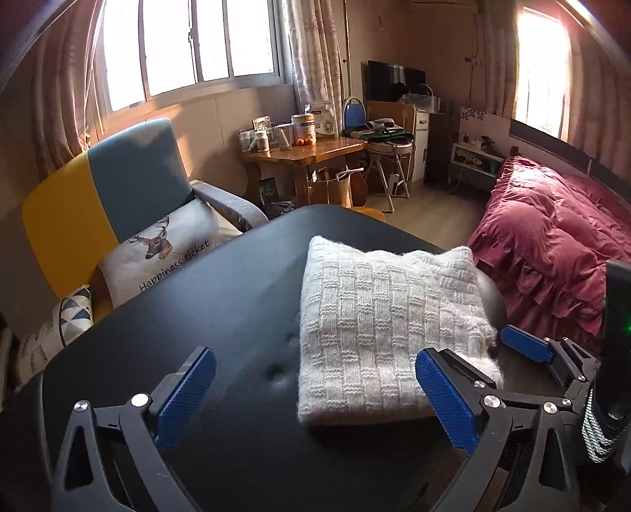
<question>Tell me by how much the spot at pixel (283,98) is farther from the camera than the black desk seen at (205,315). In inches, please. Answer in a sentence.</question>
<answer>From the camera, the spot at pixel (283,98) is more distant than the black desk seen at (205,315) by 33.7 in.</answer>
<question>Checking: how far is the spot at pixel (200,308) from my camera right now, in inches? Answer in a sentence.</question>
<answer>The distance between the lens and the spot at pixel (200,308) is 15.5 in.</answer>
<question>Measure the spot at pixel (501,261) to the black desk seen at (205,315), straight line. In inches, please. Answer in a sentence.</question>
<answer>The real-world distance between the spot at pixel (501,261) and the black desk seen at (205,315) is approximately 30.8 in.</answer>
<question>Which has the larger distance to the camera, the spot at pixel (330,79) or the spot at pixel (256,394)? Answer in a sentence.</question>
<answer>Of the two, the spot at pixel (330,79) and the spot at pixel (256,394), the farther is the spot at pixel (330,79).</answer>
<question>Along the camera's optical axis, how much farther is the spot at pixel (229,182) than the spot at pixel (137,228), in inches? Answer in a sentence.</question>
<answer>Relative to the spot at pixel (137,228), the spot at pixel (229,182) is further back by 19.7 in.</answer>
